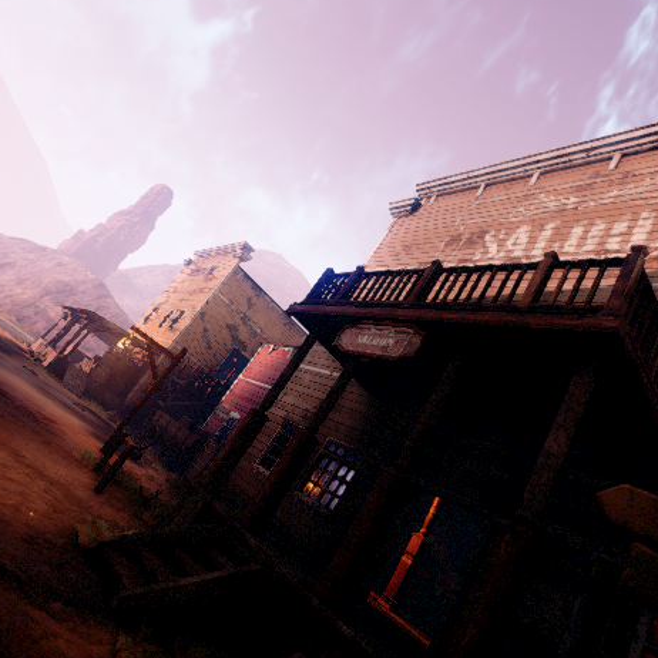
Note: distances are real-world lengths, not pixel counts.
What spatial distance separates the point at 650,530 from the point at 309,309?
6667mm

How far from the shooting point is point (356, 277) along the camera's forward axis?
29.0ft

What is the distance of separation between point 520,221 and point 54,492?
11.6 meters

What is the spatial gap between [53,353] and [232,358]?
50.8ft

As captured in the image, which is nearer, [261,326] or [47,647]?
[47,647]

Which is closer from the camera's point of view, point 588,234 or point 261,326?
point 588,234

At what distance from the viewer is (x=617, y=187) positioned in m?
10.6

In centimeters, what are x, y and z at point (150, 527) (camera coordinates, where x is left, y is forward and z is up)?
(312, 792, -345)

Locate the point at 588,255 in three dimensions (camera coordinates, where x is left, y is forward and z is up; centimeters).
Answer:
(-548, 974, 156)

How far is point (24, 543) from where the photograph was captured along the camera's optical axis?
4.32 metres

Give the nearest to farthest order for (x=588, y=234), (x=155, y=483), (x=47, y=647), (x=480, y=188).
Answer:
1. (x=47, y=647)
2. (x=588, y=234)
3. (x=155, y=483)
4. (x=480, y=188)

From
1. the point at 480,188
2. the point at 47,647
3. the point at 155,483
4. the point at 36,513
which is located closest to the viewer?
the point at 47,647

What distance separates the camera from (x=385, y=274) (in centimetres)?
823

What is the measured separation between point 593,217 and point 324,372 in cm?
765

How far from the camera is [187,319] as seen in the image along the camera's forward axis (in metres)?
27.1

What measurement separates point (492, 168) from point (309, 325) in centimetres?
844

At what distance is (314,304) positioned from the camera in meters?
8.76

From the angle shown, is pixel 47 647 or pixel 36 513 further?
pixel 36 513

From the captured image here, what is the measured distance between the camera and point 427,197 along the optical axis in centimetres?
1592

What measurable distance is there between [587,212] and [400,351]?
7.23 m

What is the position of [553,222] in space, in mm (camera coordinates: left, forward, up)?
(-5416, 11120, 2579)

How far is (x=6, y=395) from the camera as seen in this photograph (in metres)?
10.5

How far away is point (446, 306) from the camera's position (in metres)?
6.26
